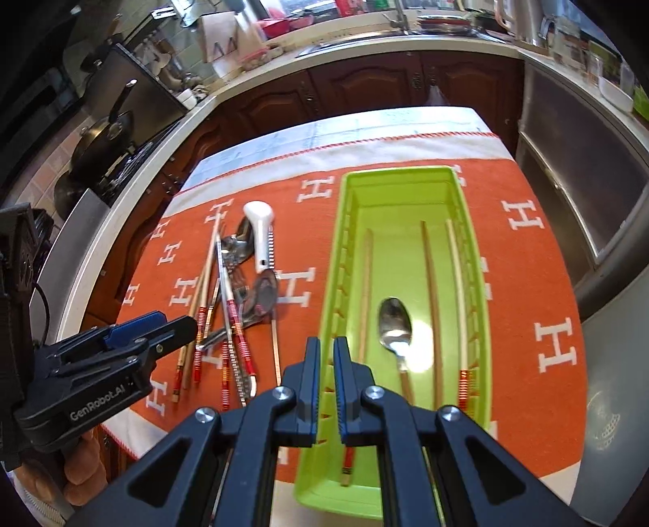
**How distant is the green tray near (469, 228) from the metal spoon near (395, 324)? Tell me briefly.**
Straight line: 10.1 cm.

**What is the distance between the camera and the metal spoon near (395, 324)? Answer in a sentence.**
The camera is 19.3 cm from the metal spoon near (395, 324).

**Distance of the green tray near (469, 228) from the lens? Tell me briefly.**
17.4 cm or so.

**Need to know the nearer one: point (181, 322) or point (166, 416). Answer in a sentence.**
That would be point (181, 322).

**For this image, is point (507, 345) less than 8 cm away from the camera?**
no

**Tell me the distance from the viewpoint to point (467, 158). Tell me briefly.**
27.5 cm.

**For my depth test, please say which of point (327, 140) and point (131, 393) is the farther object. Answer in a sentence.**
That would be point (327, 140).

